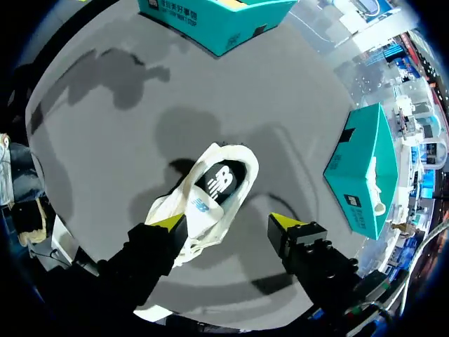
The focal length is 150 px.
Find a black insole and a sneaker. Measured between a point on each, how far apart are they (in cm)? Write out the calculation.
Black insole: at (223, 178), depth ≈ 24.6 cm
Sneaker: at (212, 192), depth ≈ 24.4 cm
Difference in the image plane ≈ 2.9 cm
Depth difference = 24.6 − 24.4 = 0.2 cm
Total distance = √(difference in the image plane² + depth difference²) = √(2.9² + 0.2²) = 2.9 cm
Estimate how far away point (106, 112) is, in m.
0.23
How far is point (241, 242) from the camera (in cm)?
29.6
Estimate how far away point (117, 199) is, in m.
0.24
